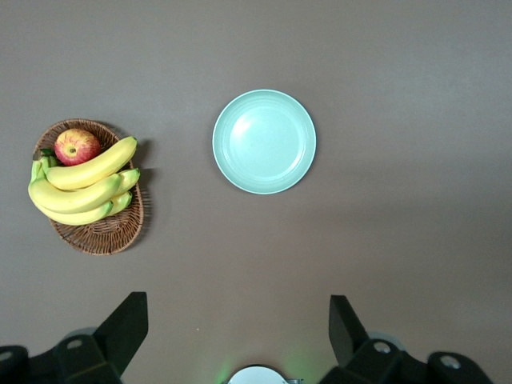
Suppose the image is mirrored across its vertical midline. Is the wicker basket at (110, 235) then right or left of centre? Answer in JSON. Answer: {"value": "right"}
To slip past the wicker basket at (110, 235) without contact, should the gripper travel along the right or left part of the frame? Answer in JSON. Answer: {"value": "right"}
